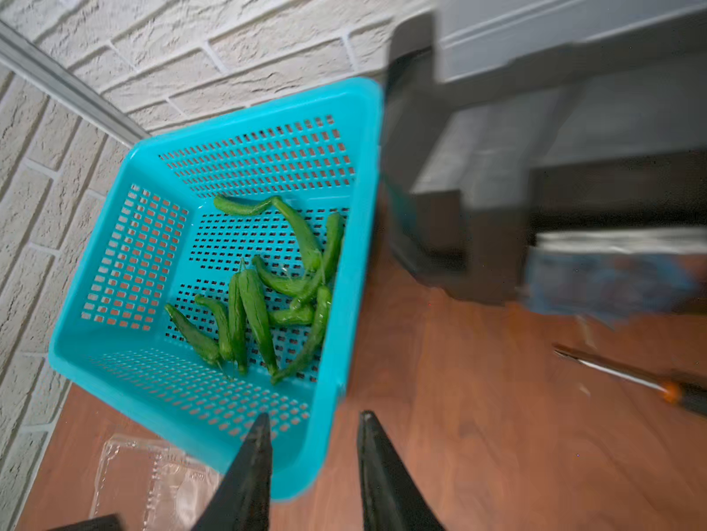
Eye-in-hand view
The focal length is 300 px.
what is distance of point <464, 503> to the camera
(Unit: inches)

8 inches

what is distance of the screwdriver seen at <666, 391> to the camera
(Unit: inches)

7 inches

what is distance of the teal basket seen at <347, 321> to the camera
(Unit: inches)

7 inches

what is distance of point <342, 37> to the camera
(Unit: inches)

14 inches

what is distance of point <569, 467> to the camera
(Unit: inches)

8 inches

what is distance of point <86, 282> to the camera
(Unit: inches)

12 inches

